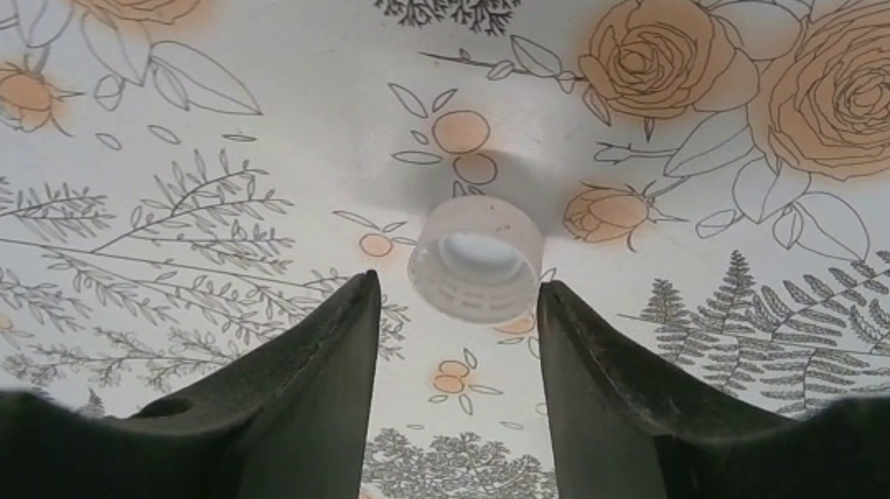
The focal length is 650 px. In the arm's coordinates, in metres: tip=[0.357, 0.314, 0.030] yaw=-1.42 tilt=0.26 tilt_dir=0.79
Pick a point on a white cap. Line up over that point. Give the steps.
White cap: at (478, 254)
Going straight down, the gripper lands at: (458, 283)
Error right in the image ≈ 0.004 m
Error up in the image ≈ 0.004 m
Image right, in the arm's axes = (cos(yaw), sin(yaw)) = (cos(-1.42), sin(-1.42)) = (0.150, -0.989)
Image up, in the arm's axes = (-sin(yaw), cos(yaw)) = (0.989, 0.150)
Move = error right × image right + error up × image up = 0.004 × (0.150, -0.989) + 0.004 × (0.989, 0.150) = (0.005, -0.003) m
New position = tip + move = (0.357, 0.314) + (0.005, -0.003) = (0.362, 0.311) m
Length of the move = √(0.005² + (-0.003)²) = 0.006 m
Already lined up (within 0.02 m)? 0.006 < 0.02, so yes
